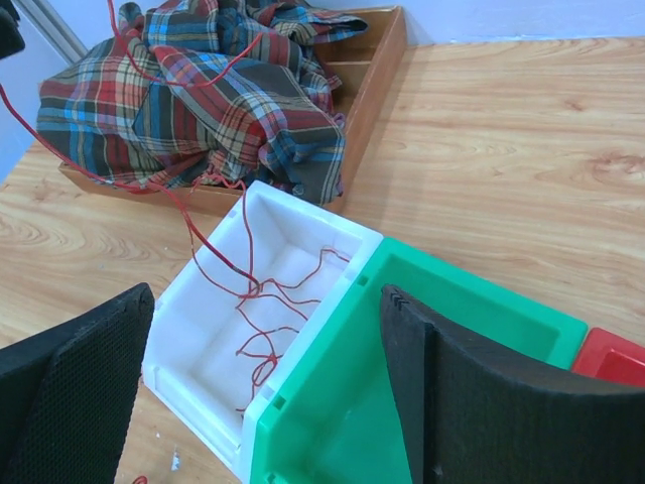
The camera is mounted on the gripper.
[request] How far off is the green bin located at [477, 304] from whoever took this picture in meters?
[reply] 0.264
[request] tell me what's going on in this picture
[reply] two dark gripper fingers hover over a white bin with red string trailing into it, next to a green bin and a wooden box holding crumpled fabric.
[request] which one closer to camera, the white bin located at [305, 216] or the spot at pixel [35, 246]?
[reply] white bin located at [305, 216]
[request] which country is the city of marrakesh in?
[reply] morocco
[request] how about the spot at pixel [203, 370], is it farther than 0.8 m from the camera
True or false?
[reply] false
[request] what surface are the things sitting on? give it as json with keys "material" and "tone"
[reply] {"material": "wood or wood-look", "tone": "light"}
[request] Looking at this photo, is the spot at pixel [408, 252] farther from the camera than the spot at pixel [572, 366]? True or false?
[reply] true
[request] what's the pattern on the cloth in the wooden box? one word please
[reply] plaid
